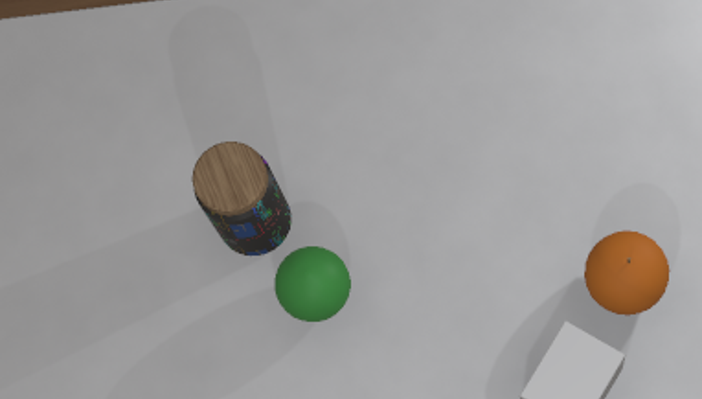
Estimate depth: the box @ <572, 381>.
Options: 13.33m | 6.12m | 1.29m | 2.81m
1.29m
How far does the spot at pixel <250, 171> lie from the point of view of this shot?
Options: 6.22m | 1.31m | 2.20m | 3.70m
1.31m
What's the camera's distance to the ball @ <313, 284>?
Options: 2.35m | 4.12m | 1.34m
1.34m
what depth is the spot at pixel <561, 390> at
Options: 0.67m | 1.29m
1.29m
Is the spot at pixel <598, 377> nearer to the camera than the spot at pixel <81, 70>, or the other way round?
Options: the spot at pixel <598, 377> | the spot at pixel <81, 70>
the spot at pixel <598, 377>
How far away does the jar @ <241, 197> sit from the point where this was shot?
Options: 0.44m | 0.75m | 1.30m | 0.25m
1.30m
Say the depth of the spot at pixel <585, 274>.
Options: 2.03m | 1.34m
1.34m
